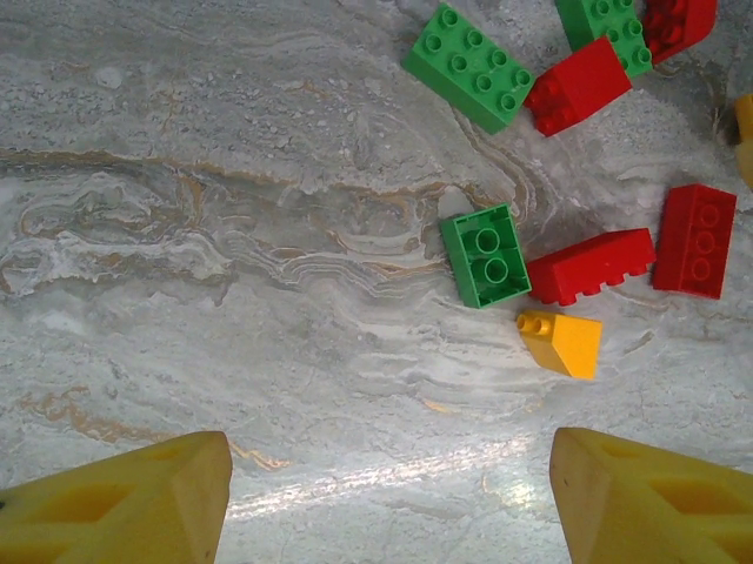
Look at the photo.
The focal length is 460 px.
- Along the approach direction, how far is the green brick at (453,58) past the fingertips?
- ~18.6 centimetres
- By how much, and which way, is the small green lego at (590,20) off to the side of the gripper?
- 11.1 centimetres right
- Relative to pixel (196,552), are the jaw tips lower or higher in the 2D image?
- higher
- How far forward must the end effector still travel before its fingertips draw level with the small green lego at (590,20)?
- ~22.2 centimetres
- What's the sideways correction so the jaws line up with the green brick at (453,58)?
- 3.2 centimetres right
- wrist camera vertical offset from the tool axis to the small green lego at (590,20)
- 9.4 centimetres up
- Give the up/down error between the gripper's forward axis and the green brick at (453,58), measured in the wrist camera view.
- 7.4 centimetres up
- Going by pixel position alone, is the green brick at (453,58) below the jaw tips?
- no
